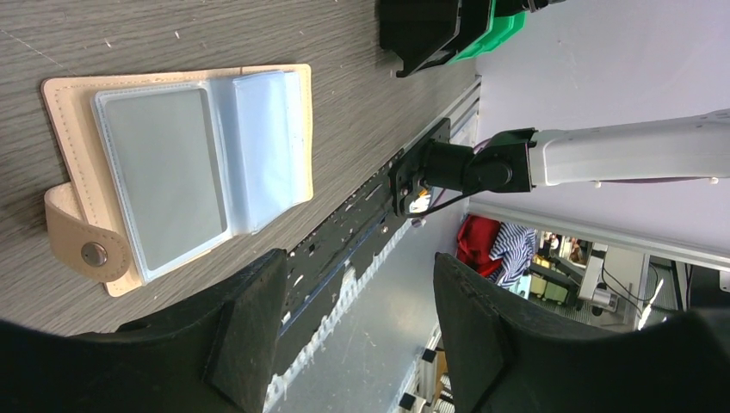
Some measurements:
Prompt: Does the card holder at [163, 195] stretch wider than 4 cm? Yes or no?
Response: yes

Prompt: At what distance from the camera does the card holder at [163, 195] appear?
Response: 190 mm

